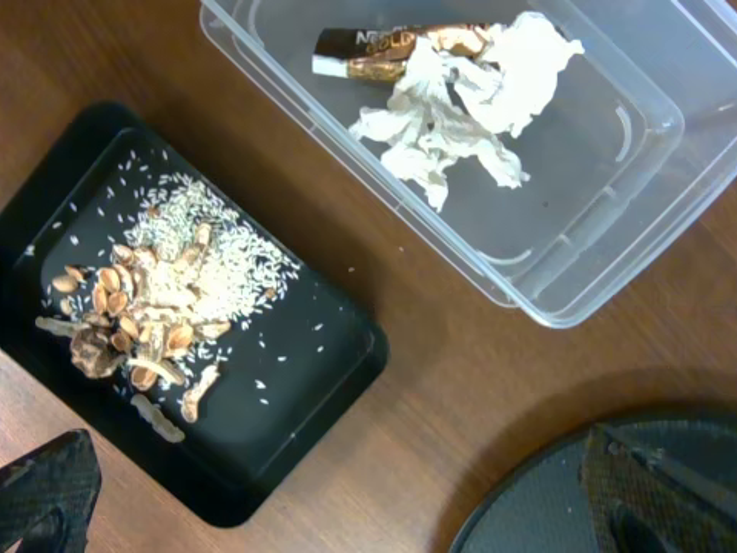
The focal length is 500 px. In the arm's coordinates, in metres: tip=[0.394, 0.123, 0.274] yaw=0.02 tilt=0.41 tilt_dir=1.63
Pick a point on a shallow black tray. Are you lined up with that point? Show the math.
Shallow black tray: pixel (252, 438)
Where the gripper would land: (351, 308)
Gap right in the picture ≈ -0.075 m
Gap up in the picture ≈ -0.102 m
Picture right, in the arm's axes = (cos(yaw), sin(yaw)) = (cos(0.02), sin(0.02)) = (1.000, 0.020)
Picture up, in the arm's axes = (-sin(yaw), cos(yaw)) = (-0.020, 1.000)
Move = gap right × picture right + gap up × picture up = -0.075 × (1.000, 0.020) + (-0.102) × (-0.020, 1.000) = (-0.073, -0.103) m
Goal = tip + move = (0.394, 0.123) + (-0.073, -0.103) = (0.321, 0.020) m
Length of the move = √((-0.073)² + (-0.103)²) = 0.126 m
Lined up (within 0.02 m)? 0.126 ≥ 0.02, so no
